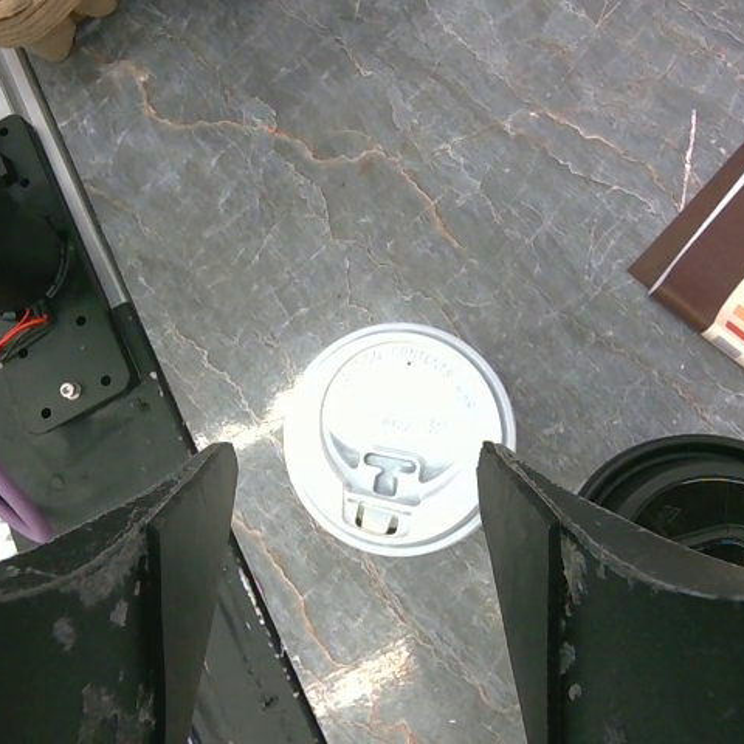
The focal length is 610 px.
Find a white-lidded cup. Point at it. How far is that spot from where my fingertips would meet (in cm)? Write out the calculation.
Where the fingertips would meet: pixel (356, 458), depth ≈ 14.9 cm
White-lidded cup: pixel (399, 419), depth ≈ 22.4 cm
Forward = object depth - fingertip depth = 22.4 - 14.9 = 7.5 cm
Right of the fingertips ≈ 1.5 cm
Down from the fingertips ≈ -0.4 cm
Straight-line distance = sqrt(forward^2 + right^2 + down^2) = sqrt(7.5^2 + 1.5^2 + (-0.4)^2) = 7.7 cm
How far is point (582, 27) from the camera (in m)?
0.349
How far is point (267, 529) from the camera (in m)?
0.329
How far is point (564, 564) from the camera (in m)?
0.089
